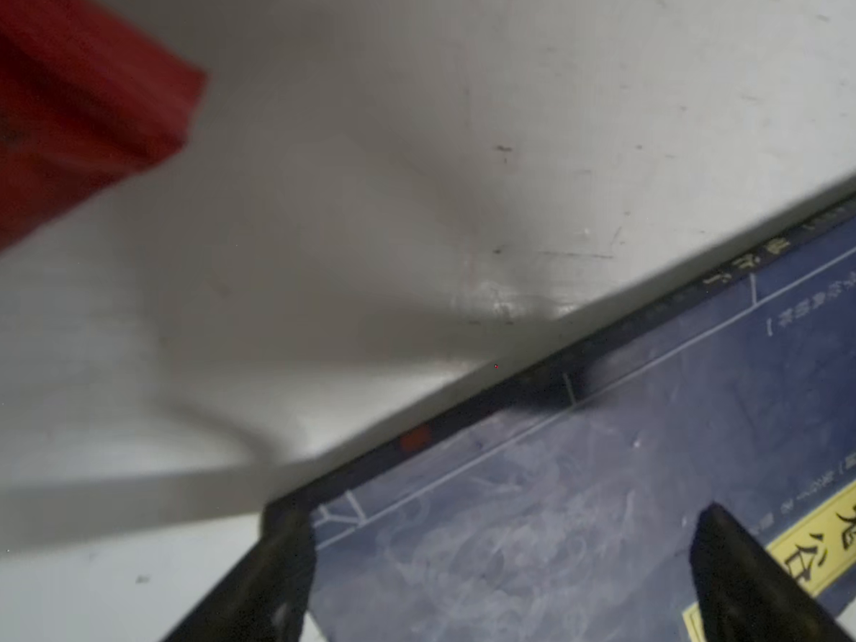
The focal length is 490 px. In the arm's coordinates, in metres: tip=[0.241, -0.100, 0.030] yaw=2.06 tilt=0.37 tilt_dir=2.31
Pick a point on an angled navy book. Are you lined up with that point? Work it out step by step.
Angled navy book: at (506, 530)
Where the gripper would land: (488, 494)
Error right in the picture ≈ 0.004 m
Error up in the picture ≈ -0.010 m
Picture right, in the arm's axes = (cos(yaw), sin(yaw)) = (cos(2.06), sin(2.06)) = (-0.470, 0.883)
Picture up, in the arm's axes = (-sin(yaw), cos(yaw)) = (-0.883, -0.470)
Move = error right × picture right + error up × picture up = 0.004 × (-0.470, 0.883) + (-0.010) × (-0.883, -0.470) = (0.007, 0.008) m
Target = tip + move = (0.241, -0.100) + (0.007, 0.008) = (0.248, -0.092) m
Distance to move = √(0.007² + 0.008²) = 0.011 m
Lined up (within 0.02 m)? 0.011 < 0.02, so yes
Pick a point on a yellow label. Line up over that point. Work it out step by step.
Yellow label: at (842, 530)
Where the gripper would land: (488, 494)
Error right in the picture ≈ 0.116 m
Error up in the picture ≈ -0.050 m
Picture right, in the arm's axes = (cos(yaw), sin(yaw)) = (cos(2.06), sin(2.06)) = (-0.470, 0.883)
Picture up, in the arm's axes = (-sin(yaw), cos(yaw)) = (-0.883, -0.470)
Move = error right × picture right + error up × picture up = 0.116 × (-0.470, 0.883) + (-0.050) × (-0.883, -0.470) = (-0.010, 0.126) m
Target = tip + move = (0.241, -0.100) + (-0.010, 0.126) = (0.231, 0.026) m
Distance to move = √((-0.010)² + 0.126²) = 0.126 m
Lined up to begin with (within 0.02 m)? 0.126 ≥ 0.02, so no
